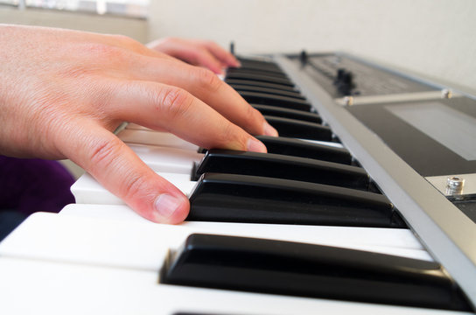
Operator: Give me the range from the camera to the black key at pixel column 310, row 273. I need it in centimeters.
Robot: The camera is 14.3 cm from the black key at pixel column 310, row 273.
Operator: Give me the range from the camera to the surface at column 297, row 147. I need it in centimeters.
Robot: The camera is 22.5 cm from the surface at column 297, row 147.
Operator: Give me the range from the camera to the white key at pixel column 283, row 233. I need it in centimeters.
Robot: The camera is 16.6 cm from the white key at pixel column 283, row 233.
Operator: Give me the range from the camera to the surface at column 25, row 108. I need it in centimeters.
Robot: The camera is 20.7 cm from the surface at column 25, row 108.
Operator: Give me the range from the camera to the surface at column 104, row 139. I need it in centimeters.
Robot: The camera is 19.3 cm from the surface at column 104, row 139.
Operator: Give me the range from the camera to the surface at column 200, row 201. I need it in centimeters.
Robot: The camera is 17.5 cm from the surface at column 200, row 201.
